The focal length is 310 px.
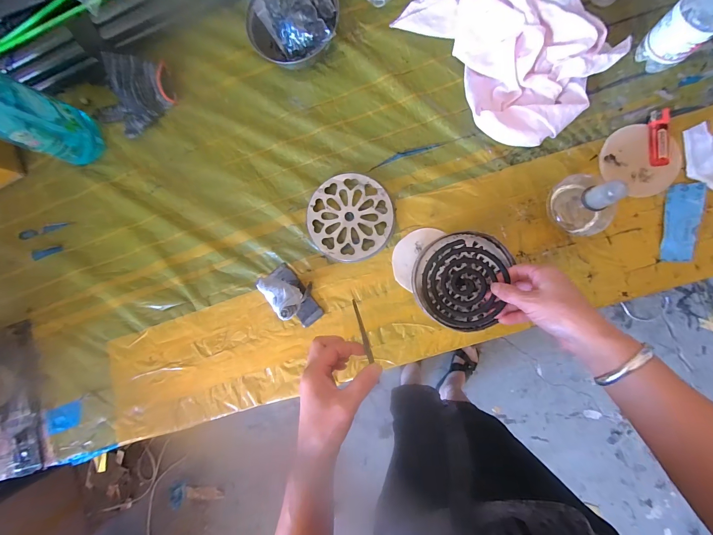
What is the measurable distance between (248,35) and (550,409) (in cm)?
142.4

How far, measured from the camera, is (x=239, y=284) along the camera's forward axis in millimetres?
524

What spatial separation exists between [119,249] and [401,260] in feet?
1.637

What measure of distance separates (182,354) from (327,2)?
60.6 centimetres

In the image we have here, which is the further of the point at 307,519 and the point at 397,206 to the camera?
the point at 397,206

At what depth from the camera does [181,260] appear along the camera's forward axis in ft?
1.746

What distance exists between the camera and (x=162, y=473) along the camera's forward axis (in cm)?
124.4

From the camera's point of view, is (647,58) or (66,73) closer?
(647,58)

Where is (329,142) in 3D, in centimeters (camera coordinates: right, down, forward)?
(-4.5, -20.7, 51.0)

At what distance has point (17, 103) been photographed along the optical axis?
438 mm

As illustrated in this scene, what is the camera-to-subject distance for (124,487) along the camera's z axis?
1.189 m

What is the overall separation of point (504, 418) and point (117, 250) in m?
1.275

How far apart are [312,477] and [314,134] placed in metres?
0.478

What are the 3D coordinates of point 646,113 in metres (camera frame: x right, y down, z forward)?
(0.426, -0.227, 0.451)

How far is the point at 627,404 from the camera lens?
283 mm

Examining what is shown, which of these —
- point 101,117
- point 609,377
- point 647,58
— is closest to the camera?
point 609,377

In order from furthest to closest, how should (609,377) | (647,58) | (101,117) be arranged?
(101,117), (647,58), (609,377)

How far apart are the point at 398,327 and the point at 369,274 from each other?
95 millimetres

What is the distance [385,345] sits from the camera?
487mm

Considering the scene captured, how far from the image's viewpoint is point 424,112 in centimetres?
49.4

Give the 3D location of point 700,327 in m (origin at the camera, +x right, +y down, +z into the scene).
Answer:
(1.201, 0.209, 1.072)

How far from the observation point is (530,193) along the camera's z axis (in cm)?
47.1
